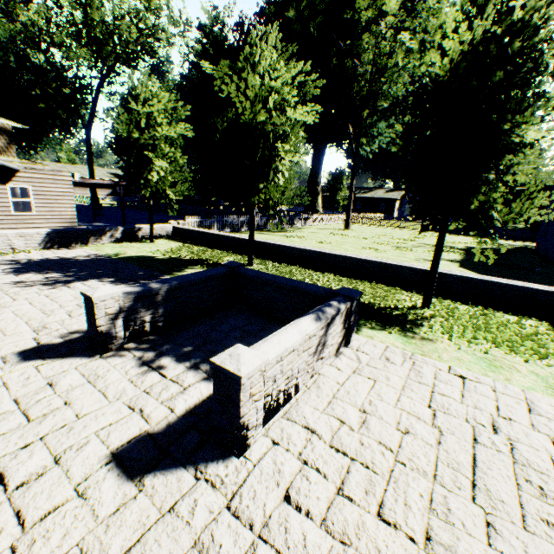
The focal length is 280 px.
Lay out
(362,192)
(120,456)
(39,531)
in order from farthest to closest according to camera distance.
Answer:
1. (362,192)
2. (120,456)
3. (39,531)

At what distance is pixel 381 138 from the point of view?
106ft

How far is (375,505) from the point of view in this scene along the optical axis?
262 centimetres

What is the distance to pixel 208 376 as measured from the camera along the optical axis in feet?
14.2

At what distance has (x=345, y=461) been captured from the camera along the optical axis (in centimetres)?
304

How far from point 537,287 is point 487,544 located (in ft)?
26.4

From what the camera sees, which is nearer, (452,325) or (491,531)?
(491,531)

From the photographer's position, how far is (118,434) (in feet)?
10.5

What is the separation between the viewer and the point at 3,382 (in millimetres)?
3902

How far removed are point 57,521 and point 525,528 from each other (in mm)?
4107

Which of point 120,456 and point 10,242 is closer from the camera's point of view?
point 120,456

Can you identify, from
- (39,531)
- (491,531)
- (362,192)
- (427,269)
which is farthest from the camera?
(362,192)

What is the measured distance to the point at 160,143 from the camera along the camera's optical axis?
1234cm

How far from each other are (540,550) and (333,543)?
176cm

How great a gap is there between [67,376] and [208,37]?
42991 mm

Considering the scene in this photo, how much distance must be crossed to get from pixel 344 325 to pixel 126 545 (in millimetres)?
4088

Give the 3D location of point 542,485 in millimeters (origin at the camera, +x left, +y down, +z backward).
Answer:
(-2800, 2197, -2924)

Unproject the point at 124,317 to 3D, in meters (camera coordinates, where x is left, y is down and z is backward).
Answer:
(2.70, 0.71, -4.90)

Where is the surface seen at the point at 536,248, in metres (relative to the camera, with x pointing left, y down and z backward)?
(-21.85, -2.44, -23.34)

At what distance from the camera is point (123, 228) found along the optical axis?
14.6 meters

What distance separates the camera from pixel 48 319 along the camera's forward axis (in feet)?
18.9

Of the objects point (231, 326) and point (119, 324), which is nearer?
point (119, 324)

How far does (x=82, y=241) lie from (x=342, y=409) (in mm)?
14248
